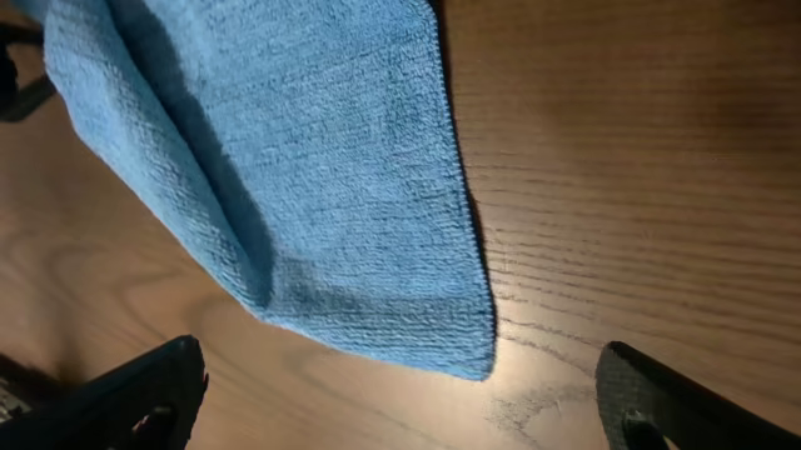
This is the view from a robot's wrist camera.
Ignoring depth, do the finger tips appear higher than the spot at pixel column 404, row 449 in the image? yes
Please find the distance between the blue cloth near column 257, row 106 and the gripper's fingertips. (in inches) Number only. 6.7
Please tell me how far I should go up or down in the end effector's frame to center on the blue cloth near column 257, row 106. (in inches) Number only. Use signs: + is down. -1.5
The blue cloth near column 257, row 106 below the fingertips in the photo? no
